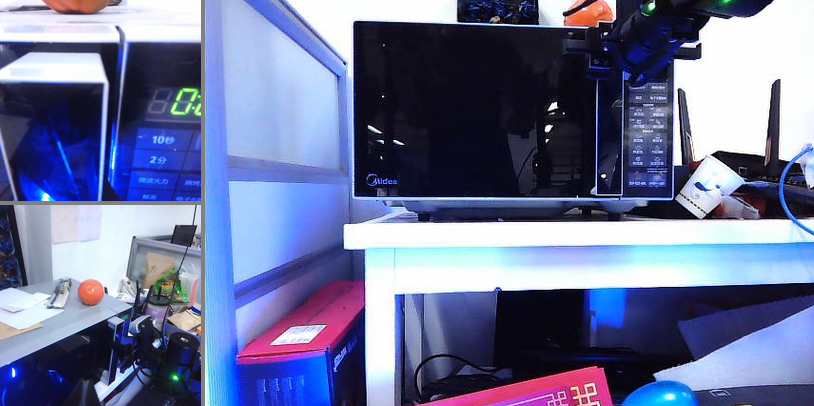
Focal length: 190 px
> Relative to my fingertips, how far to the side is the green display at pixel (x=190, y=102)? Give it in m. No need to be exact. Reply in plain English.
Roughly 0.06 m to the right.
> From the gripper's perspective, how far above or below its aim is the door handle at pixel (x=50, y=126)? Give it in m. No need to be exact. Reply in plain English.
About 0.05 m up.
